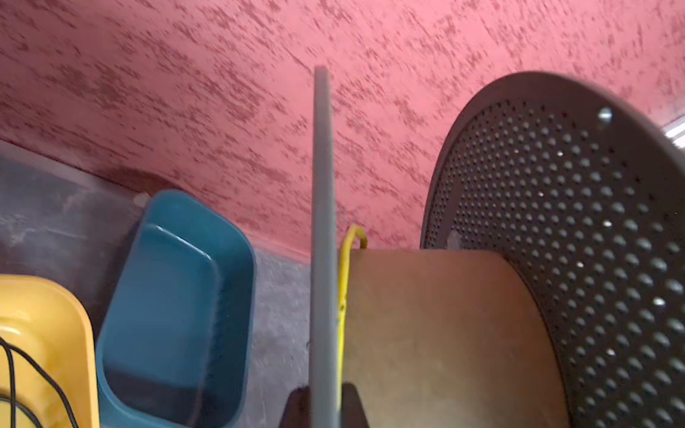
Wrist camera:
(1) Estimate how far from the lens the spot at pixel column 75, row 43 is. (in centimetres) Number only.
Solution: 36.2
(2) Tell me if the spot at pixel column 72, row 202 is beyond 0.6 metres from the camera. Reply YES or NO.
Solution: NO
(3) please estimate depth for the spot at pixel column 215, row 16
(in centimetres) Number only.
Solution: 37.1
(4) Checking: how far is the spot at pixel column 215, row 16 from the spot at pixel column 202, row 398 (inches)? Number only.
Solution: 15.1
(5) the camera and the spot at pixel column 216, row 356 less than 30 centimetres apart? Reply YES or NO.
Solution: NO
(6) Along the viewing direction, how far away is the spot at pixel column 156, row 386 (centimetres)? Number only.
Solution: 43.6
